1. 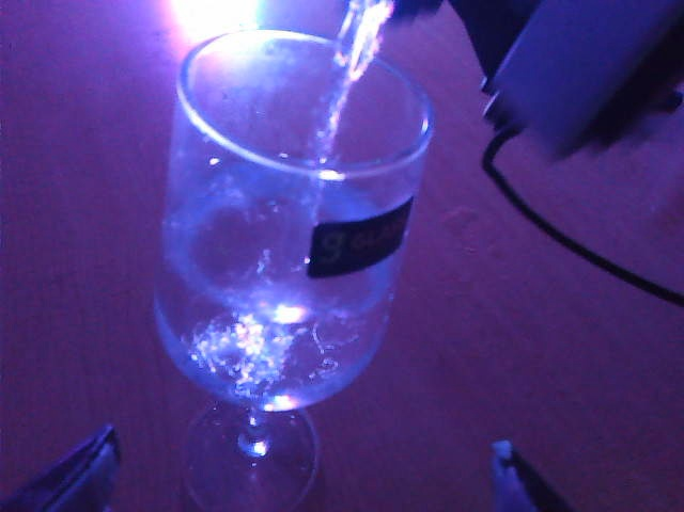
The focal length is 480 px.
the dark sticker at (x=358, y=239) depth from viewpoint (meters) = 0.104
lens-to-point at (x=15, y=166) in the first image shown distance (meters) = 0.376
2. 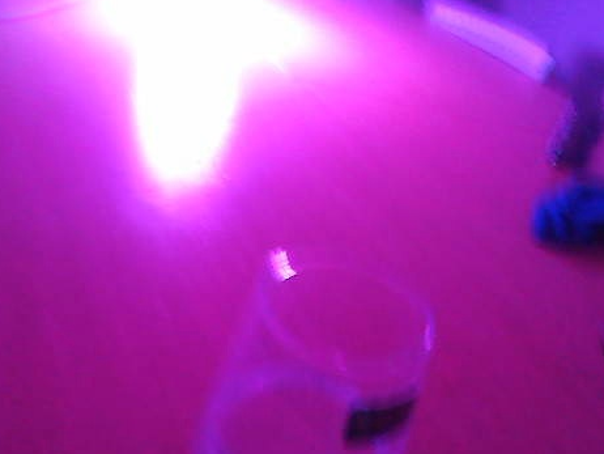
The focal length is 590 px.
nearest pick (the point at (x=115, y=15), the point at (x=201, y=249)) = point at (x=201, y=249)
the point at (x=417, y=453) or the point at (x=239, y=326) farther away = point at (x=239, y=326)
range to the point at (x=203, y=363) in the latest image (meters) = 0.454
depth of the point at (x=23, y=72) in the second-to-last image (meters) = 0.454
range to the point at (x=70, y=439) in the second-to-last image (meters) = 0.256
